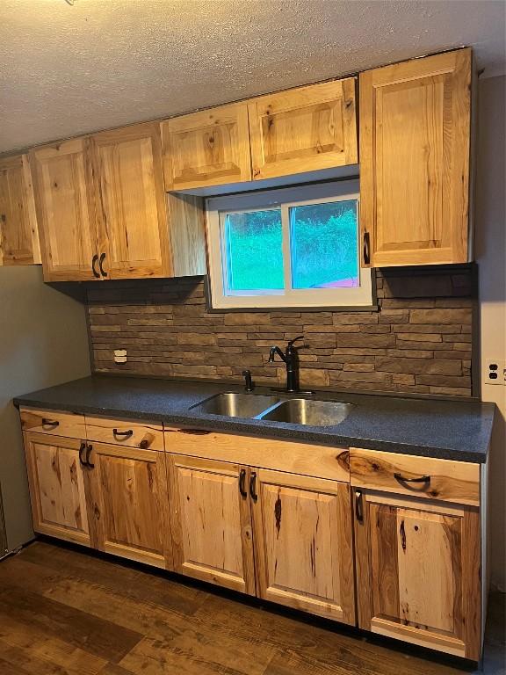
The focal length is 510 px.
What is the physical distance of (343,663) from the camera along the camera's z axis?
6.34 feet

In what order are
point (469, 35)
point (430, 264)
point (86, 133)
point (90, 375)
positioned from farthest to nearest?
point (90, 375)
point (86, 133)
point (430, 264)
point (469, 35)

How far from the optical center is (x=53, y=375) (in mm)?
3016

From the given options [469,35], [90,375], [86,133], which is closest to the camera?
[469,35]

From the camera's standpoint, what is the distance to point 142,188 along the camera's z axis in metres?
2.54

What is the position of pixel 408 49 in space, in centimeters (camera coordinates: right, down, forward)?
(55, -102, 182)

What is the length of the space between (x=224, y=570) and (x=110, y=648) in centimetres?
54

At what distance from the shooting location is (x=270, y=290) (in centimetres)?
276

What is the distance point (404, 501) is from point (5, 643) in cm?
175

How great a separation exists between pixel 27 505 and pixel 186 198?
6.22 ft

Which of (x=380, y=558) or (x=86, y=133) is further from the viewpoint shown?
(x=86, y=133)

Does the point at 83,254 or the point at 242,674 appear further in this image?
the point at 83,254

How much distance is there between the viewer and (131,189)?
2572 mm

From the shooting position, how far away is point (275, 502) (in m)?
2.09

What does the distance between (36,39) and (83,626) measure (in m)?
2.25

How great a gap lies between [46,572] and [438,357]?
221cm

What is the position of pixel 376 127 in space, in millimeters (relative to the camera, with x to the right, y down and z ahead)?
(476, -811, 1979)

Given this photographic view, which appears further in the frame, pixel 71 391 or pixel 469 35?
pixel 71 391

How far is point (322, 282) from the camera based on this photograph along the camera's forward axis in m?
2.61

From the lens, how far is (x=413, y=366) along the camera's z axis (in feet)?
7.68

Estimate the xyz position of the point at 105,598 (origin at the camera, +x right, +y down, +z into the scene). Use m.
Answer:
(-0.69, 1.21, 2.39)

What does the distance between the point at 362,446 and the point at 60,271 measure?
6.35 feet

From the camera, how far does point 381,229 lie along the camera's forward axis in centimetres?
203
